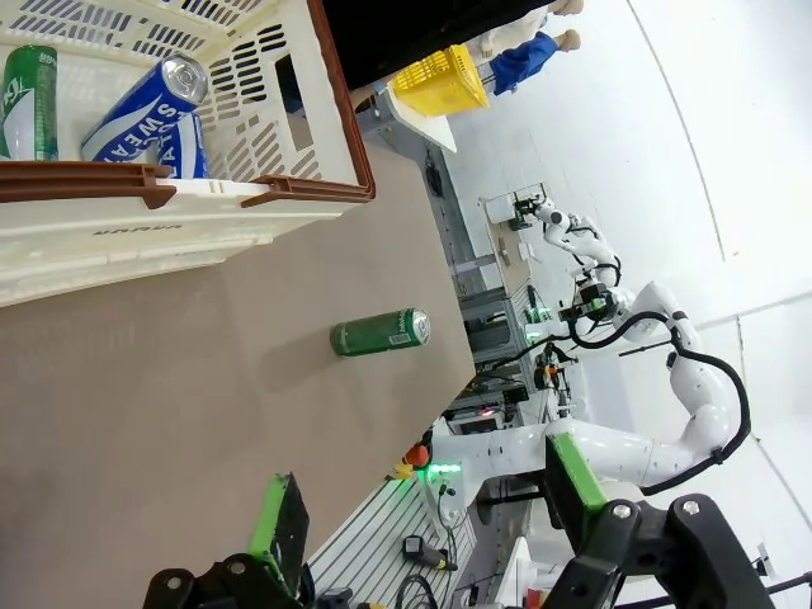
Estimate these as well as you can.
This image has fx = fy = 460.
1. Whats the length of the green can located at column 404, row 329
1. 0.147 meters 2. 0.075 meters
1
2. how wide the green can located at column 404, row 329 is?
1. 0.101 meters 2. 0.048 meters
2
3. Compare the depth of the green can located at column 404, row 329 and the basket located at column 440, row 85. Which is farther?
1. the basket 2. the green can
1
